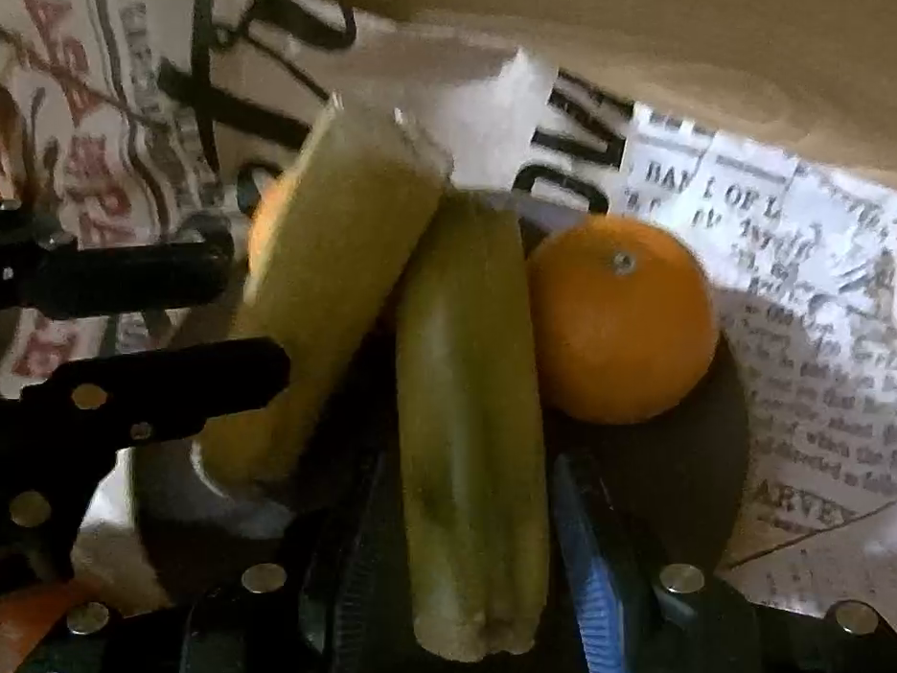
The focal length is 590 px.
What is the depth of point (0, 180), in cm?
25.4
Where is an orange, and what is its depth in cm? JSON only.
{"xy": [623, 320], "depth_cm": 15.1}
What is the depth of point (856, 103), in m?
0.185
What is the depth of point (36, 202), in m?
0.262
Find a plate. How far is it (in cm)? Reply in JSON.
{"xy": [713, 484], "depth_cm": 15.2}
